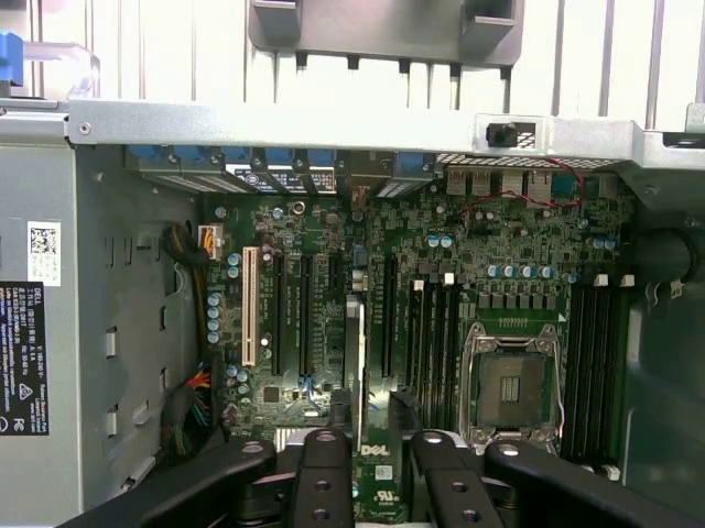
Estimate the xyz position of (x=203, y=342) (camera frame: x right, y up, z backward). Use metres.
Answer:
(-0.110, -0.055, -0.320)

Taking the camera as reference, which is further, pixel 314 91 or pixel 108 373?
pixel 314 91

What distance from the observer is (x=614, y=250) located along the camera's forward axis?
1.077 ft

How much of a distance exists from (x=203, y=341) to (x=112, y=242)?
0.135 m

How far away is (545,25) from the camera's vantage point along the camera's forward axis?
335mm

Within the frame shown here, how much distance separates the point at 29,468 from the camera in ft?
0.586

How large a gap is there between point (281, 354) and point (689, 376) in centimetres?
27.4

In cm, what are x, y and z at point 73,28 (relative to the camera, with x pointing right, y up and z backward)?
(-20.9, 18.1, -32.2)

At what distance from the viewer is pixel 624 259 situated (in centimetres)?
32.8

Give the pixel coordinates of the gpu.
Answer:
[355,352]

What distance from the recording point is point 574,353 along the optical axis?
32.9 centimetres

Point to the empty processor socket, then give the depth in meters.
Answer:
(512,385), 0.332 meters

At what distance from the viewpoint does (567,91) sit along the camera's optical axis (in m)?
0.339

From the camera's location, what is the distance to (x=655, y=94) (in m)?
0.340

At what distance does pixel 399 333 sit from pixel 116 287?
0.641 ft

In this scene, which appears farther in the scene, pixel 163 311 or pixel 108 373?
pixel 163 311

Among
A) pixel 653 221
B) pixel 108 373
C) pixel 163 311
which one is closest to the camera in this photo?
pixel 108 373

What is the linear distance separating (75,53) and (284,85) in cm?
15.9

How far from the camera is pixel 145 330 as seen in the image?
0.240 metres
